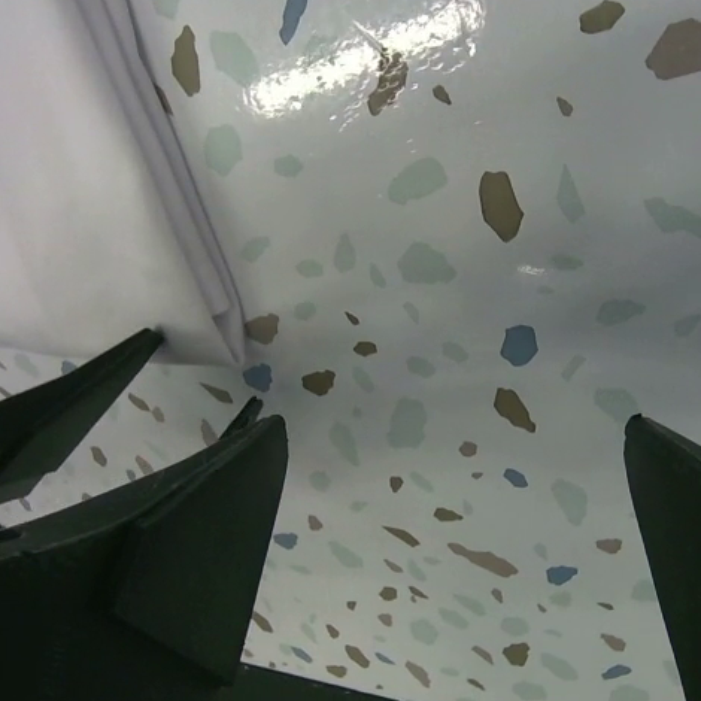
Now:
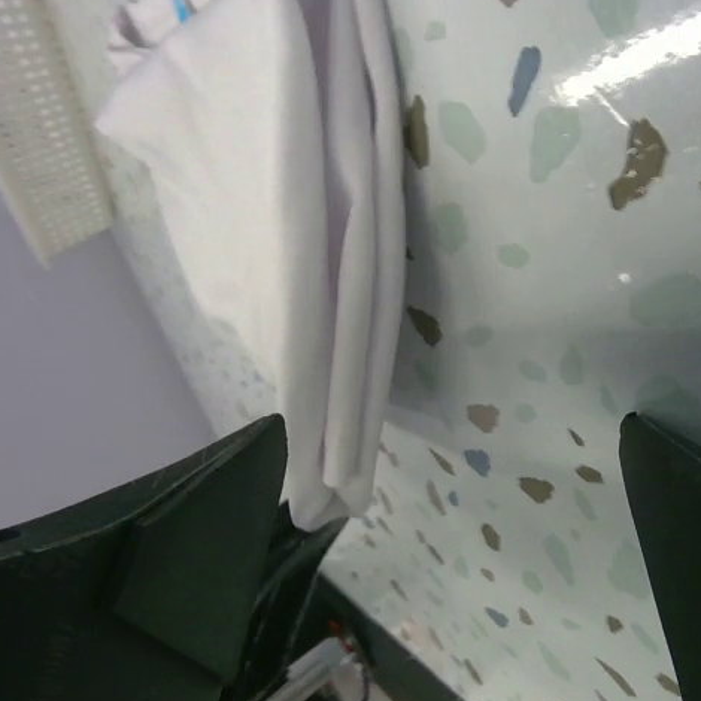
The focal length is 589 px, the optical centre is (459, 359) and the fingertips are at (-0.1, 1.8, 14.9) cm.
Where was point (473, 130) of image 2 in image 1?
[246, 57]
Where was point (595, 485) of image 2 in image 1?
[371, 356]
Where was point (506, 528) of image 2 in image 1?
[293, 436]
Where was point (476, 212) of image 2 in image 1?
[251, 129]
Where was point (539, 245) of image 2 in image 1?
[310, 151]
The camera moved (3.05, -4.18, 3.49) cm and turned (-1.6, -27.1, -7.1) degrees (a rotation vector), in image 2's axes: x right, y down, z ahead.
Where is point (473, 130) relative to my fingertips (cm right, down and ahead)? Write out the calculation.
In image 1: (246, 57)
Lens distortion: small
With the camera's turn undone = (246, 57) rotated by (1.6, 27.1, 7.1) degrees = (571, 42)
Disparity in x = 571 - 473 = 98 px
Pixels from centre = 571 - 459 = 112 px
Depth = (focal length * move right - pixels from centre * move ahead) / disparity = (589 * 3.05 - 112 * 3.49) / 98 = (1796.45 - 390.88) / 98 = 1405.57 / 98 = 14.3 cm
Right of the camera = (x - centre x) * depth / focal length = (473 - 459) * 14.3 / 589 = 0.3 cm
Down from the camera = (y - centre y) * depth / focal length = (130 - 359) * 14.3 / 589 = -5.6 cm
From the fingertips = (right, down, depth) - fingertips = (0.3, -5.6, 14.3) - (-0.1, 1.8, 14.9) = (0.4, -7.4, -0.6) cm
Would the fingertips close on that exact spot? no
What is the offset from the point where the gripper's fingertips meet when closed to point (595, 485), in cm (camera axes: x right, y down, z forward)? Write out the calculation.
In image 1: (371, 356)
Lens distortion: small
With the camera's turn undone = (371, 356) rotated by (1.6, 27.1, 7.1) degrees = (659, 346)
Disparity in y = 346 - 485 = -139 px
Pixels from centre = 346 - 359 = -13 px
Depth = (focal length * move down - pixels from centre * move ahead) / disparity = (589 * (-4.18) - (-13) * 3.49) / (-139) = (-2462.02 - (-45.37)) / (-139) = -2416.65 / (-139) = 17.4 cm
Right of the camera = (x - centre x) * depth / focal length = (595 - 459) * 17.4 / 589 = 4.0 cm
Down from the camera = (y - centre y) * depth / focal length = (485 - 359) * 17.4 / 589 = 3.7 cm
From the fingertips = (right, down, depth) - fingertips = (4.0, 3.7, 17.4) - (-0.1, 1.8, 14.9) = (4.1, 1.9, 2.5) cm
Would the fingertips close on that exact spot? no
